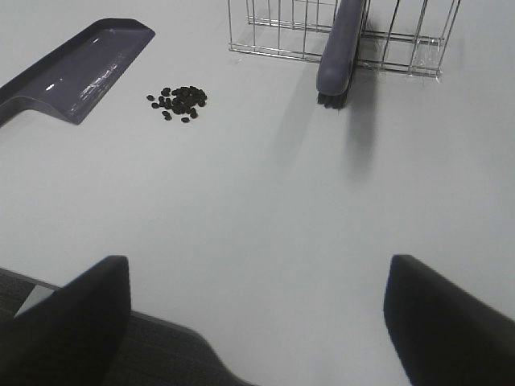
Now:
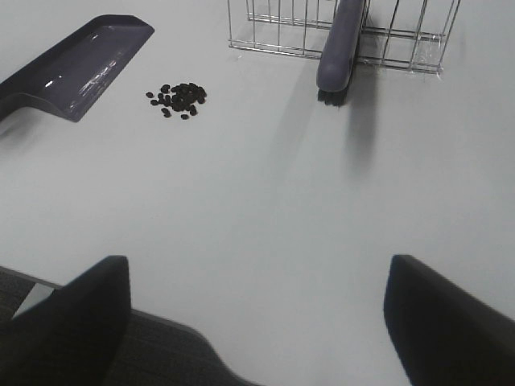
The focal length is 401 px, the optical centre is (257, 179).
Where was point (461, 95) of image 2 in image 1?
[460, 98]
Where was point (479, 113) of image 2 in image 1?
[478, 116]
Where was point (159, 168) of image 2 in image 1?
[160, 170]
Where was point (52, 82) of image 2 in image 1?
[53, 85]
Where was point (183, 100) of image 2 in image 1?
[183, 103]
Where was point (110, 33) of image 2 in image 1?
[111, 36]
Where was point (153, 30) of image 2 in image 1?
[154, 34]
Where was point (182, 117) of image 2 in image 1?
[182, 119]
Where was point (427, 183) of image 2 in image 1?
[427, 186]
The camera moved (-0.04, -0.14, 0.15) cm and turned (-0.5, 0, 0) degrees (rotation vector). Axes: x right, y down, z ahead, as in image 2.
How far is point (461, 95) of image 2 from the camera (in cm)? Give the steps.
In image 1: (460, 98)
Lens distortion: small
Without the rotation = (460, 98) rotated by (0.5, 0, 0) degrees = (460, 94)
Disparity in x = 460 - 461 = -1 px, too small to triangulate
Estimated depth ≈ 51.0 cm
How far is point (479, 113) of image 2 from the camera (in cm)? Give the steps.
In image 1: (478, 116)
Lens distortion: small
Without the rotation = (478, 116) rotated by (0.5, 0, 0) degrees = (478, 112)
Disparity in x = 478 - 479 = -1 px, too small to triangulate
Estimated depth ≈ 48.8 cm
